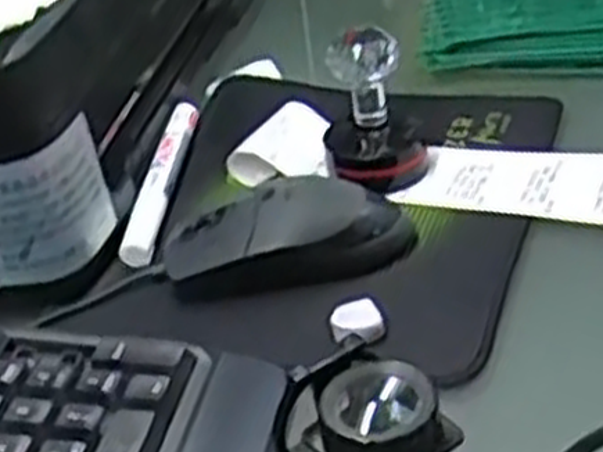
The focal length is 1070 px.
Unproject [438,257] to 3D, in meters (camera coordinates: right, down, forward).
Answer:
(0.064, 0.015, 0.497)

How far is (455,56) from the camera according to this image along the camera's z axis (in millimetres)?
657

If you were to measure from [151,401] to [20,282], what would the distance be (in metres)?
0.133

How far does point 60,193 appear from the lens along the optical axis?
491 millimetres

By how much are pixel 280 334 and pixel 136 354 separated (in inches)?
2.59

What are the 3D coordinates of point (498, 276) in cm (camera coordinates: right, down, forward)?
(8.9, 2.3, 48.1)

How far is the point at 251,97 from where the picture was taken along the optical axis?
0.644 metres

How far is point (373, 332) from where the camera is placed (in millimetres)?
443

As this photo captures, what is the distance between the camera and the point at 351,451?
334 millimetres

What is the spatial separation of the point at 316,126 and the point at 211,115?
7.8 cm

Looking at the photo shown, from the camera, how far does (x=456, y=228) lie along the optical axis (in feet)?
1.710

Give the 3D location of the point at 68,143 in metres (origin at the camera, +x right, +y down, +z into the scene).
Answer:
(-0.105, -0.037, 0.506)

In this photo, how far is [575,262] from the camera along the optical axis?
1.584 ft

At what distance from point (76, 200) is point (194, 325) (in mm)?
80

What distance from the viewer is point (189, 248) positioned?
0.493m

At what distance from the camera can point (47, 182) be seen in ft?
1.596
